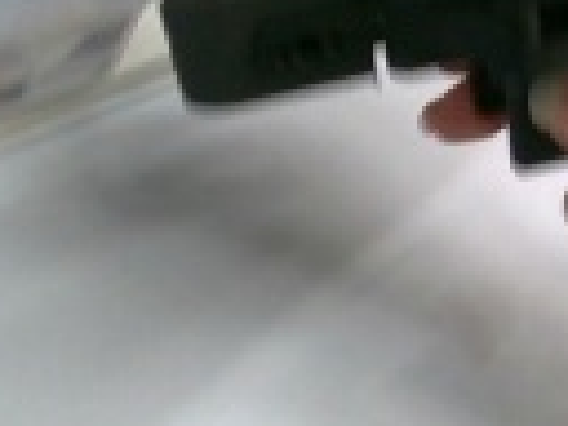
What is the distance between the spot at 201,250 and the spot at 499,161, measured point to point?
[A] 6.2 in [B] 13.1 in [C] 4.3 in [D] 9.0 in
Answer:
[A] 6.2 in
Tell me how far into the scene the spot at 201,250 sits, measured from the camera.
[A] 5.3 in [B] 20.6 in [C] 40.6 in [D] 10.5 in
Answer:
[D] 10.5 in
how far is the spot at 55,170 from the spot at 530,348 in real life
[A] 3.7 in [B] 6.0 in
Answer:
[B] 6.0 in
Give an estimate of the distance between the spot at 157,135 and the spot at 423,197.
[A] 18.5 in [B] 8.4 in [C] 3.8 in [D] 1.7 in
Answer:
[C] 3.8 in
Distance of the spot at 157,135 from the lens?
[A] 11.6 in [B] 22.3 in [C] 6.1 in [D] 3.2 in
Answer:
[A] 11.6 in
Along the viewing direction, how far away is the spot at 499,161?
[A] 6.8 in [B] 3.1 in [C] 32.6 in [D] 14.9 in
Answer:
[D] 14.9 in
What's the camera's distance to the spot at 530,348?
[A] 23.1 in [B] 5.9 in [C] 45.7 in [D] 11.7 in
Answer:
[D] 11.7 in
